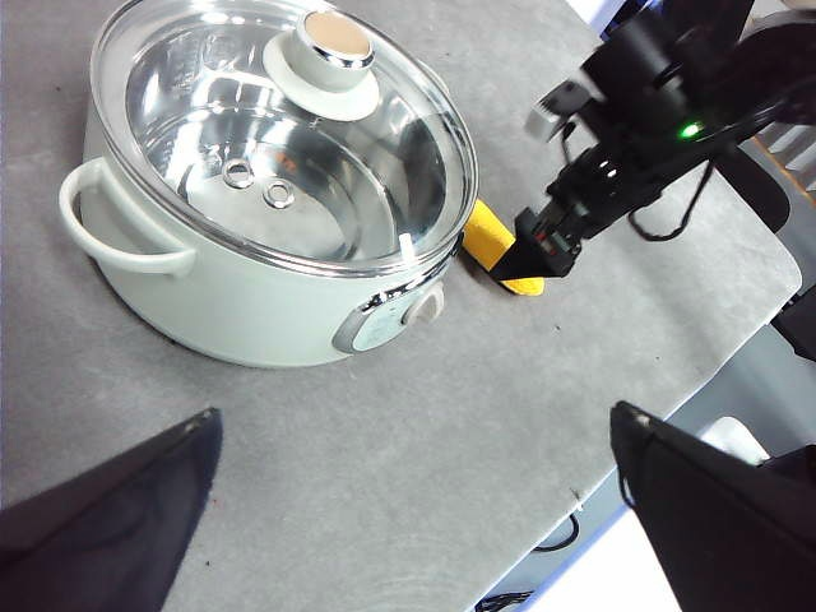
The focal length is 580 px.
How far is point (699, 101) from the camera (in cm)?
37.3
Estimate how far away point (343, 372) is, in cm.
44.2
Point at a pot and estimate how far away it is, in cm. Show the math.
Location: (244, 300)
Endpoints: (86, 137), (465, 225)
Size in the image = √((465 - 86)² + (225 - 137)²) = 389 px
Actual size ≈ 22.3 cm
Distance from the camera = focal length × actual size / size in the image = 580 × 22.3 / 389 = 33.2 cm
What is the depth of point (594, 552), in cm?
46.3
